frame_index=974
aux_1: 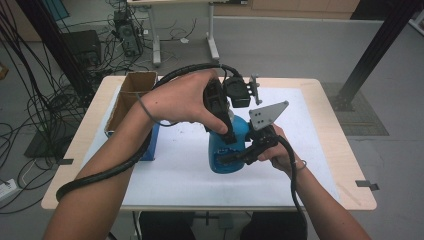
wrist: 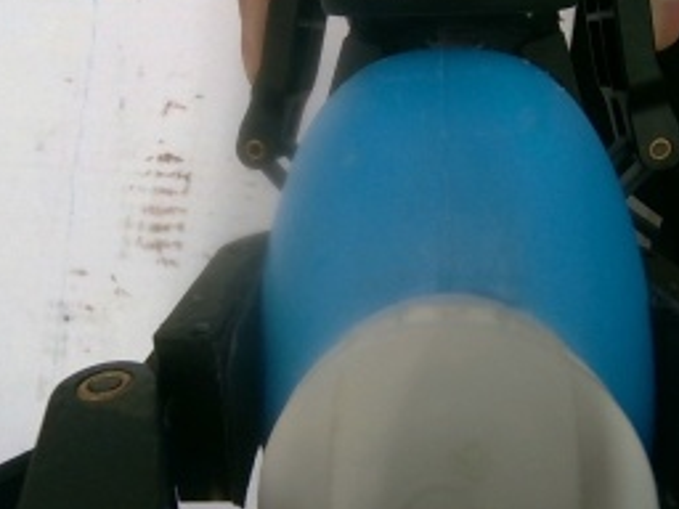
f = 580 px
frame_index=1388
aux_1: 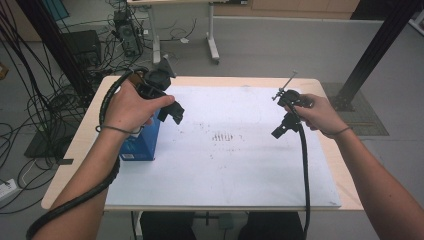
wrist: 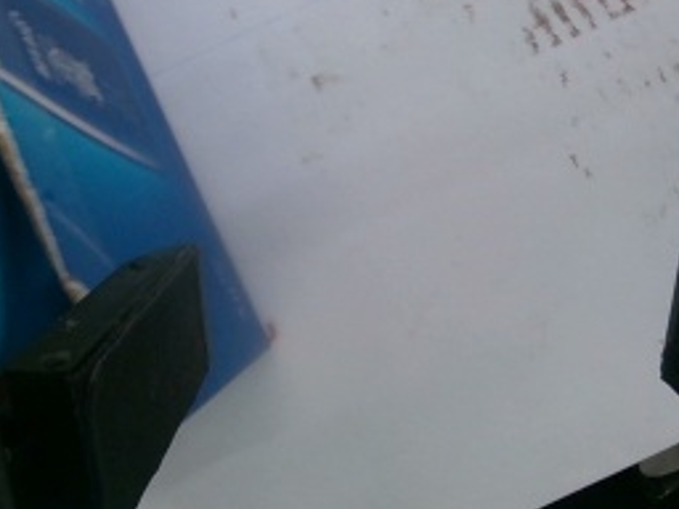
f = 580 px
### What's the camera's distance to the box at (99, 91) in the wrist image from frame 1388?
22.3 cm.

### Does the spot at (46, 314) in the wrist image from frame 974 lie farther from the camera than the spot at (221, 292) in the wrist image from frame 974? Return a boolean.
True

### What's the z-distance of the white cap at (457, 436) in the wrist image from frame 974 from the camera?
5.2 cm.

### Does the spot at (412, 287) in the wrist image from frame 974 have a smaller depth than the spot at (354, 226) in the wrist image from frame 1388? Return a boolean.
True

